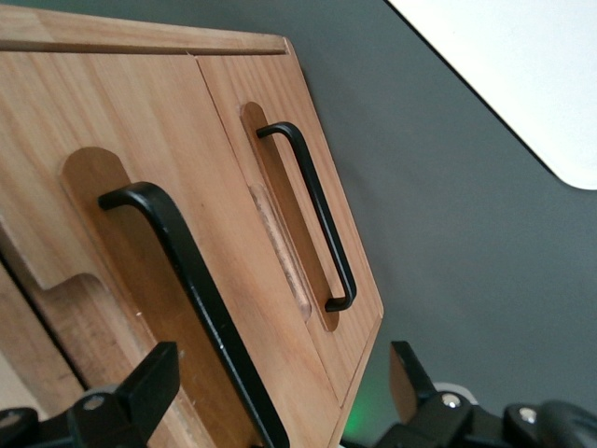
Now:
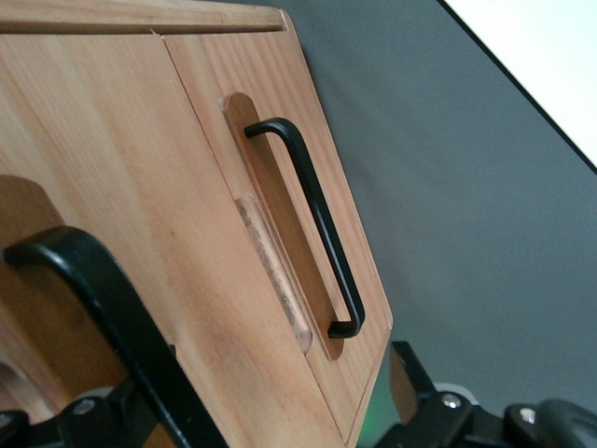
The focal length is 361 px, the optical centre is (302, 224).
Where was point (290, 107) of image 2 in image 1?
[292, 116]
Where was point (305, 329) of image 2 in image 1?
[305, 303]
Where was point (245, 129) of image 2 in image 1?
[257, 130]
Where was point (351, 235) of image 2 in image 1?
[344, 229]
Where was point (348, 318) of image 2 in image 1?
[342, 294]
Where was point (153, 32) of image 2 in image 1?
[188, 53]
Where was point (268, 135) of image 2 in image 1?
[274, 137]
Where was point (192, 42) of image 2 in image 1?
[217, 62]
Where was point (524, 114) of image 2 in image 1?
[487, 122]
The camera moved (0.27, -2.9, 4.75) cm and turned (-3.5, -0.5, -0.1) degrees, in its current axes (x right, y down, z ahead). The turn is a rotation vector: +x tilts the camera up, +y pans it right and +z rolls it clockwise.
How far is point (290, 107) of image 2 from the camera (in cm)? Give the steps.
Match in image 1: (292, 116)
Lens distortion: small
Corrected for the turn = (292, 116) rotated by (3.5, 0.5, 0.1) degrees = (295, 92)
Disparity in y = 92 - 107 = -15 px
Pixels from centre = 92 - 224 = -132 px
Depth = (focal length × move down - pixels from centre × move ahead) / disparity = (361 × (-2.9) - (-132) × 4.75) / (-15) = (-1046.9 - (-627)) / (-15) = -419.9 / (-15) = 28.0 cm
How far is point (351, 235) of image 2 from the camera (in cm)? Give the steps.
Match in image 1: (344, 229)
Lens distortion: small
Corrected for the turn = (344, 229) rotated by (3.5, 0.5, 0.1) degrees = (347, 207)
Disparity in y = 207 - 235 = -28 px
Pixels from centre = 207 - 224 = -17 px
Depth = (focal length × move down - pixels from centre × move ahead) / disparity = (361 × (-2.9) - (-17) × 4.75) / (-28) = (-1046.9 - (-80.75)) / (-28) = -966.15 / (-28) = 34.5 cm
